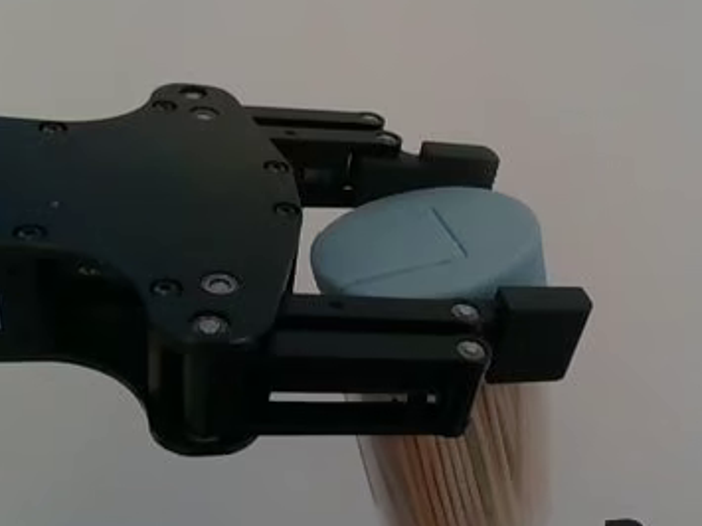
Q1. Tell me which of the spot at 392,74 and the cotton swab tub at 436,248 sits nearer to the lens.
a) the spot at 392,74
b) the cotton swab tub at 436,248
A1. b

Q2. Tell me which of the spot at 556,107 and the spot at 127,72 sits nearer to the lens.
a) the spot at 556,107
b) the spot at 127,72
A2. a

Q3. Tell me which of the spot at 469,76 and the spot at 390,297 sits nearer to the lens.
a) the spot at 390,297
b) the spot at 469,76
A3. a

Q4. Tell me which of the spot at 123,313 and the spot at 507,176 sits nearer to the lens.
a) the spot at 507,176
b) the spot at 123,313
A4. b

